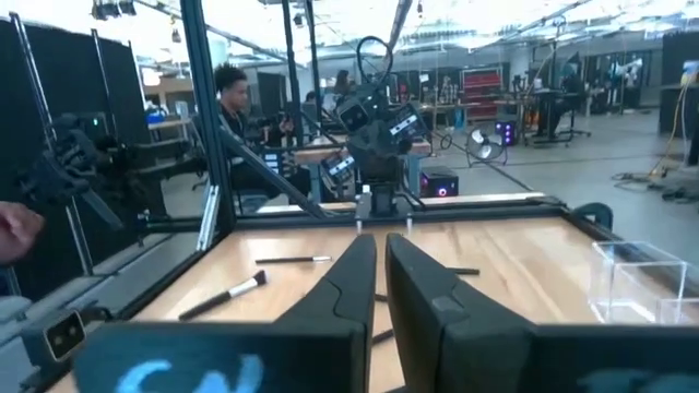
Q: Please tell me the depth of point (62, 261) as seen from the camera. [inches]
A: 105.1 inches.
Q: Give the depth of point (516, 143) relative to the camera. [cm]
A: 462.9 centimeters.
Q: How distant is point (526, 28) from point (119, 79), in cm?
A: 463.1 centimeters.
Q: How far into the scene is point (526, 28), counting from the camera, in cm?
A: 436.9 centimeters.
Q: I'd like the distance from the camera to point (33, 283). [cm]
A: 242.9 centimeters.
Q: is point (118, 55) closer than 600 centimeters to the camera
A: Yes.
